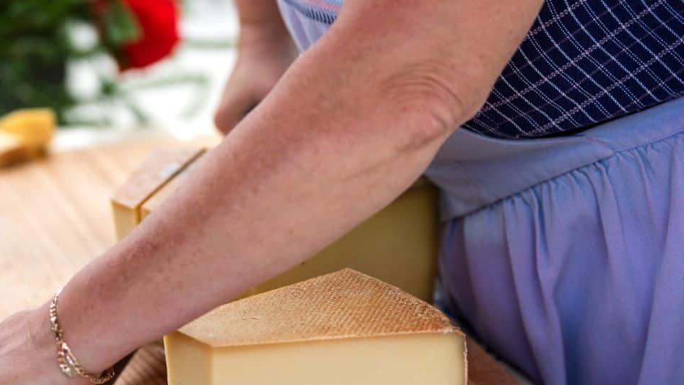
Of point (534, 317) and point (401, 360), which sits deeper in the scene?
(A) point (401, 360)
(B) point (534, 317)
Answer:
(B)
What's the distance from my viewpoint to the gold chain bracelet?
(A) 108.1 centimetres
(B) 54.4 centimetres
Answer:
(A)
Work out how far point (534, 317) is from point (653, 378).
(A) 4.6 centimetres
(B) 7.2 centimetres
(C) 3.0 centimetres
(D) 11.3 centimetres
Answer:
(D)
